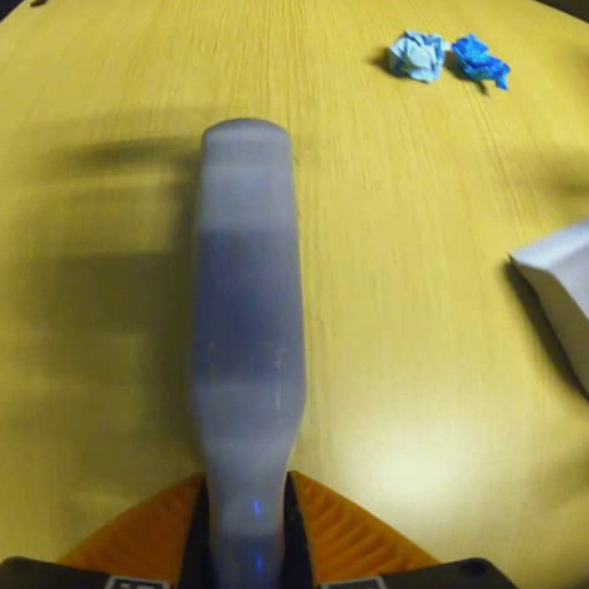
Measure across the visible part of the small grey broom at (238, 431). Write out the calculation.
Physical size ≈ 3.1 cm
Endpoints: (195, 431), (297, 431)
Apparent size = 297 - 195 = 102 px
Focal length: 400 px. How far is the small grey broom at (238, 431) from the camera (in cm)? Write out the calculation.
Depth = focal length * physical size / apparent size = 400 * 3.1 / 102 = 12.2 cm
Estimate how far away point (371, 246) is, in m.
0.183
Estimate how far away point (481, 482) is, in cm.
14.9
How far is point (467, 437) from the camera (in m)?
0.156
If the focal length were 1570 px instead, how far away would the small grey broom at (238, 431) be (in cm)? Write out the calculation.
Depth = focal length * physical size / apparent size = 1570 * 3.1 / 102 = 47.7 cm
